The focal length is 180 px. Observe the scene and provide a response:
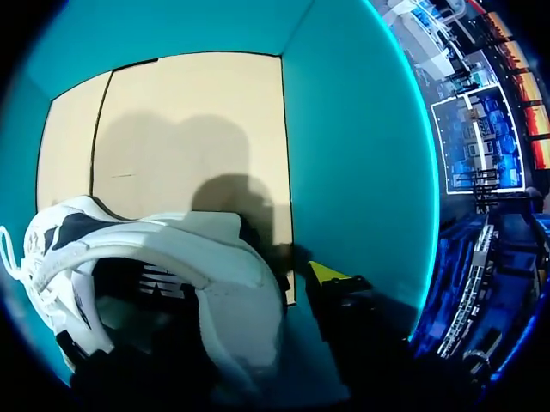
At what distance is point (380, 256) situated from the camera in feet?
0.240

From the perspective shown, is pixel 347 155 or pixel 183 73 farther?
pixel 183 73

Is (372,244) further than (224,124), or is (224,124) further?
(224,124)

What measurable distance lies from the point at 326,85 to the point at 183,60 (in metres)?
0.159

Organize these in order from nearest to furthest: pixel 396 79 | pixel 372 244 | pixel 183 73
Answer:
1. pixel 396 79
2. pixel 372 244
3. pixel 183 73

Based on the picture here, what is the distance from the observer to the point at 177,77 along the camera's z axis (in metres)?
0.136

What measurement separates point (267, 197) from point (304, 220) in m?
0.041

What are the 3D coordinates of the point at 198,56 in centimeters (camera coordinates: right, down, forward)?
(-8.9, -15.6, 14.1)

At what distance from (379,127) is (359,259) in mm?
67

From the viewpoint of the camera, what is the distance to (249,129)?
0.533ft

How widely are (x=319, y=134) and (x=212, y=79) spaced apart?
12.6 centimetres

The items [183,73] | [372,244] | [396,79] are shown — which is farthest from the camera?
[183,73]

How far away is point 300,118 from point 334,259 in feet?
0.374

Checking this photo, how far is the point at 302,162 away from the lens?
145mm

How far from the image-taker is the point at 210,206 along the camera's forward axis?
151mm

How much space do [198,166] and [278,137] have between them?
0.264ft

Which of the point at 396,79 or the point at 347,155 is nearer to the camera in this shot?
the point at 396,79

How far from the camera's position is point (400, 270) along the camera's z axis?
0.200 ft

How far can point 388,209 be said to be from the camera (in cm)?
6.9

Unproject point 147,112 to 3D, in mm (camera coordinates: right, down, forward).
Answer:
(-128, -84, 129)

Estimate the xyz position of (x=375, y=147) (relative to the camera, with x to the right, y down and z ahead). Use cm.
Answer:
(4.4, -2.3, 7.3)

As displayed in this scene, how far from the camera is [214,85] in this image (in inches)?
5.90

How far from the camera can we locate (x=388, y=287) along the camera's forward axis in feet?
0.213
